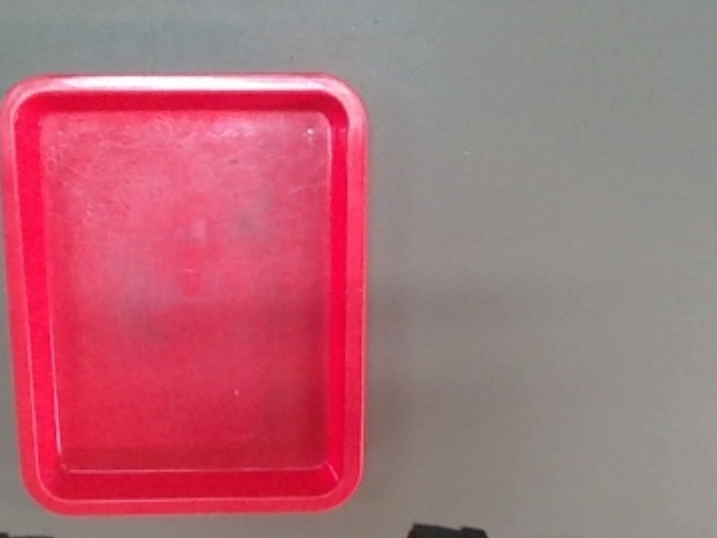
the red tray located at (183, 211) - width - 26.4 centimeters
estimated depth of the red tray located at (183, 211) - 59.2 centimeters
